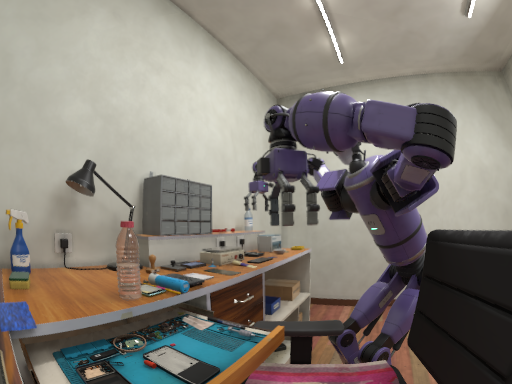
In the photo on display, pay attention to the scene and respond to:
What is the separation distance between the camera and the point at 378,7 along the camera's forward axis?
1.309 m

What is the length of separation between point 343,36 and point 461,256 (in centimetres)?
213.4

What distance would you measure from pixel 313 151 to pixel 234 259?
1.882 m

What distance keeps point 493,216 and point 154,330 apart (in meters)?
2.972

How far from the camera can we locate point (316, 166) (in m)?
0.527

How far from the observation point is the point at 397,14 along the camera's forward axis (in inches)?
52.28

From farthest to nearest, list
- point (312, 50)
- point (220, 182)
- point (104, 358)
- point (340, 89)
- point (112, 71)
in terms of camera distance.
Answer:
1. point (340, 89)
2. point (312, 50)
3. point (220, 182)
4. point (112, 71)
5. point (104, 358)

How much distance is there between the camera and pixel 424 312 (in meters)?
0.435

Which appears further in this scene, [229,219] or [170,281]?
[229,219]

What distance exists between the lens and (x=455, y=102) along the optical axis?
6.106 ft

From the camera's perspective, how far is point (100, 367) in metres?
0.297

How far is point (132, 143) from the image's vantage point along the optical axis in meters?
1.110

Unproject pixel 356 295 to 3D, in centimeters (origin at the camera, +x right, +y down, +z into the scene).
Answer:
(109.5, 112.8, 223.7)

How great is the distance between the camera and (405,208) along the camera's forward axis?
604 mm

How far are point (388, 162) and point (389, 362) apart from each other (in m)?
0.732

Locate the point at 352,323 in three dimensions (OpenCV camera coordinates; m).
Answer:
(0.408, 0.555, 0.830)

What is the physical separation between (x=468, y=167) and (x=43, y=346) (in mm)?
3175

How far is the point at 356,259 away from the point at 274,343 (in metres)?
2.096

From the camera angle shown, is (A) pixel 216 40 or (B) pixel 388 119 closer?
(B) pixel 388 119

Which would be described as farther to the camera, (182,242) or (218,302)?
(182,242)

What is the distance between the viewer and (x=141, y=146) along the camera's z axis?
1163mm

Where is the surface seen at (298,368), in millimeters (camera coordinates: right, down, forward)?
(131, 544, 576)

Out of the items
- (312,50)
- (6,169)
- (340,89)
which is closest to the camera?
(6,169)
